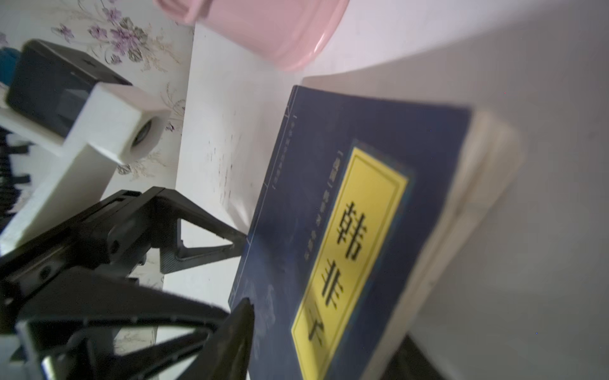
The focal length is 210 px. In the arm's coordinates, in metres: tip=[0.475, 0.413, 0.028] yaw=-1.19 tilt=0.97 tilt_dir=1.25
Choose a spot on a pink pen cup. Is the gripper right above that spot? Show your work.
Pink pen cup: pixel (286, 29)
Spot straight below the gripper: (305, 310)
Error right in the picture ≈ -0.019 m
Error up in the picture ≈ 0.140 m
Picture right, in the arm's axes = (cos(yaw), sin(yaw)) = (cos(-1.19), sin(-1.19)) = (0.372, -0.928)
Picture up, in the arm's axes = (-sin(yaw), cos(yaw)) = (0.928, 0.372)
Move = error right * picture right + error up * picture up = -0.019 * (0.372, -0.928) + 0.140 * (0.928, 0.372) = (0.123, 0.070) m
Target = tip + move = (0.475, 0.413) + (0.123, 0.070) = (0.598, 0.483) m
Length of the move = sqrt(0.123^2 + 0.070^2) = 0.142 m
Lined up (within 0.02 m)? 0.142 >= 0.02, so no
